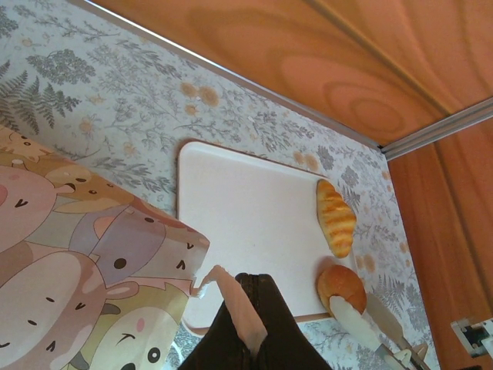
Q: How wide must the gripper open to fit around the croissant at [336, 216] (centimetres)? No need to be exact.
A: Around 7 centimetres across.
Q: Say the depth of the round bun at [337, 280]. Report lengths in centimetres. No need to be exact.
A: 50 centimetres from the camera.
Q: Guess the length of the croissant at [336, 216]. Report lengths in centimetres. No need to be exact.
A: That's around 15 centimetres.
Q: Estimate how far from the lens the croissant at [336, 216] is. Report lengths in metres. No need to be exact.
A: Maybe 0.56 metres.
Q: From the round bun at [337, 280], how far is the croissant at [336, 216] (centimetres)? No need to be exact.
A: 12 centimetres or so.
